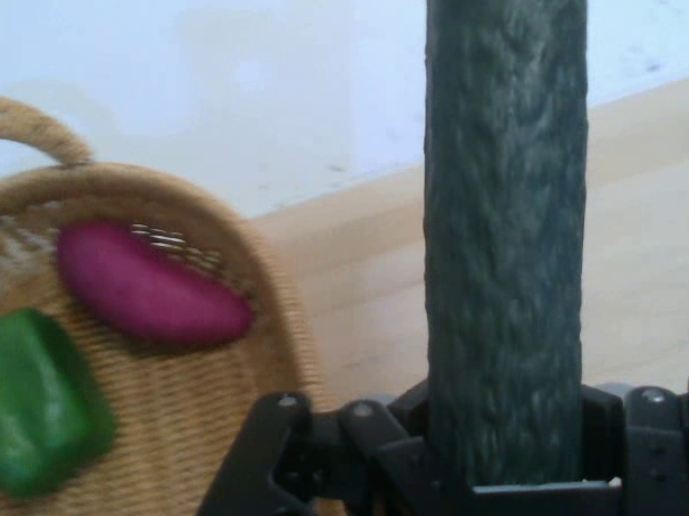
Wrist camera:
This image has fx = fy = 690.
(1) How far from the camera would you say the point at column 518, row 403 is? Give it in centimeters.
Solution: 13.2 centimeters
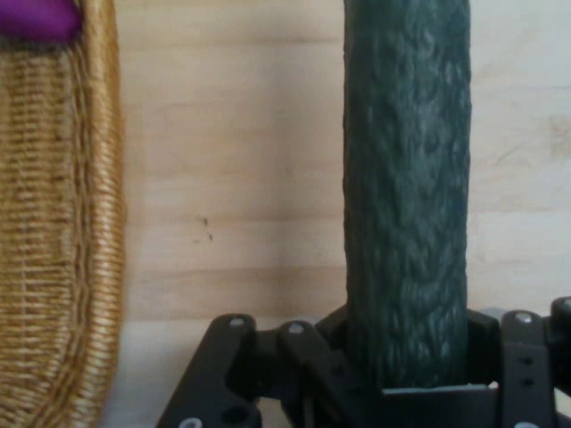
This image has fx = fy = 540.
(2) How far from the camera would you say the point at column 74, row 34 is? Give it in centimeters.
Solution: 27.0 centimeters
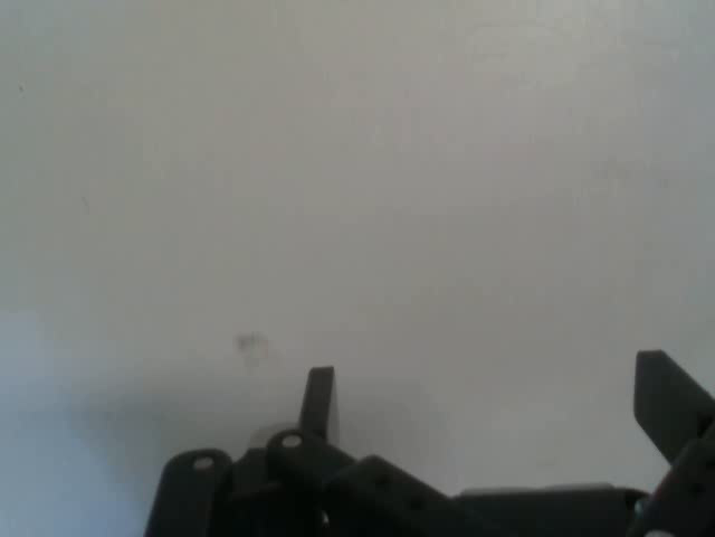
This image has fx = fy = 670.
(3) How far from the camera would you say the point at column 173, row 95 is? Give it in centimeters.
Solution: 32.8 centimeters
